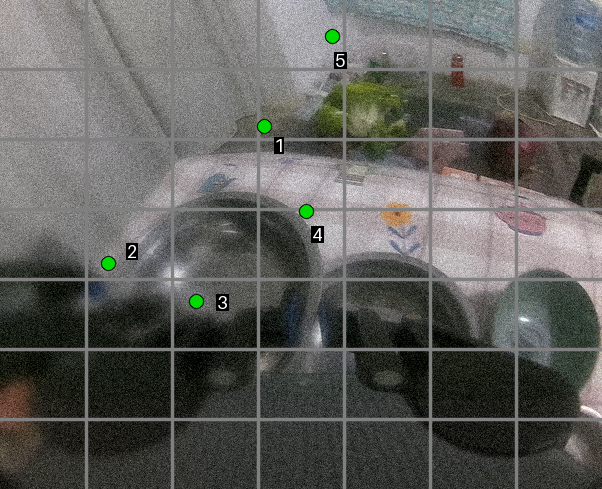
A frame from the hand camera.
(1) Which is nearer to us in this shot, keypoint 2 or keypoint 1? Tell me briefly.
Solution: Looking at keypoint 2 and keypoint 1, the camera sits closer to keypoint 2.
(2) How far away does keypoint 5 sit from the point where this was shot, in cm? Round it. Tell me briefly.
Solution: Keypoint 5 is at a depth of 160 centimeters.
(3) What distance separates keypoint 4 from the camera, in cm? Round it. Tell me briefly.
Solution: Looking through the camera, keypoint 4 is about 35 centimeters away.
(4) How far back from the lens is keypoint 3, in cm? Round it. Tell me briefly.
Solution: From the viewpoint of this photo, keypoint 3 is 19 centimeters away.
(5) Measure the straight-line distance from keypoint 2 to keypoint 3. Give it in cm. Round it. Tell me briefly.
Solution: Measured in 3D, the distance from keypoint 2 to keypoint 3 is 35 centimeters.
